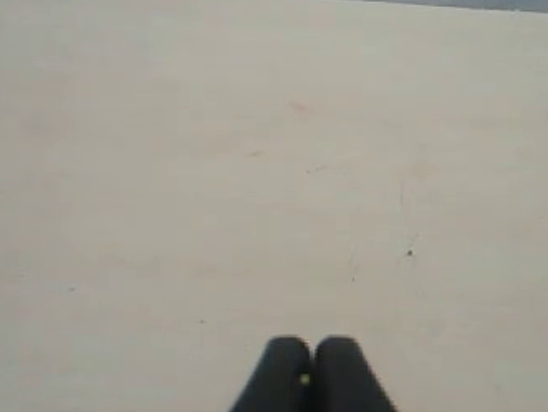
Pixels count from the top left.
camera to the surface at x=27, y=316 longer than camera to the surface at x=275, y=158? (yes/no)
No
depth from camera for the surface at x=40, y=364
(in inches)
About 13.7 inches
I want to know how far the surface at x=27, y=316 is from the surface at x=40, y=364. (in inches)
About 1.2 inches
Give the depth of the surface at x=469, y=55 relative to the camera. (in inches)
About 23.4 inches
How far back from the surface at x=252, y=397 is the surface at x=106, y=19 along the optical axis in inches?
About 20.6 inches
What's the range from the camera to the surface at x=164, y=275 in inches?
About 15.5 inches
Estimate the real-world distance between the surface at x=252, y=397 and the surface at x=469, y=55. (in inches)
About 21.1 inches
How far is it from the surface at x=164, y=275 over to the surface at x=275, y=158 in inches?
About 4.5 inches
